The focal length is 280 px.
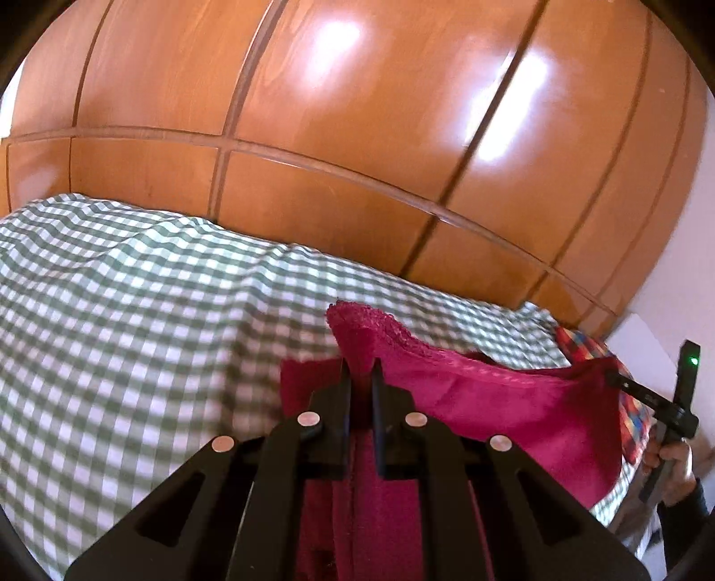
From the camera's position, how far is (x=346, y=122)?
0.350m

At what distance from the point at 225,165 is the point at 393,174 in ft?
0.898

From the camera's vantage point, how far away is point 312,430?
71 mm

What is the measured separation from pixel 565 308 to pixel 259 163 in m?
0.912

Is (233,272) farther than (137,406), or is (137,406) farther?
(233,272)

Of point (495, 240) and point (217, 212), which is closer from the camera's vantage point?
point (217, 212)

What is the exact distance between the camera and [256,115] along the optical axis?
32.2 centimetres

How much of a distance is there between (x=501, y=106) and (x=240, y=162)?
445 millimetres

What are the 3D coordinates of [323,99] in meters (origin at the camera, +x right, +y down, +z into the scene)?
(-0.048, -0.294, 0.322)

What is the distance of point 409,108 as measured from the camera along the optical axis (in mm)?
342

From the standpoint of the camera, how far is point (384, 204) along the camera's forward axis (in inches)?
17.61

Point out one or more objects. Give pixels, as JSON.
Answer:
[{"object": "pale wall", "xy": [684, 250]}]

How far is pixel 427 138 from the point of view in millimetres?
377

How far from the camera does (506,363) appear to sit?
0.410m

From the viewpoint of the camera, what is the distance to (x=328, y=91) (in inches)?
12.36

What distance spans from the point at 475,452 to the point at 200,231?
41.1cm

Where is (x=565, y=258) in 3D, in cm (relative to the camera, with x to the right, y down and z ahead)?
(55.1, -11.3, 56.7)

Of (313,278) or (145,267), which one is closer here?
(145,267)
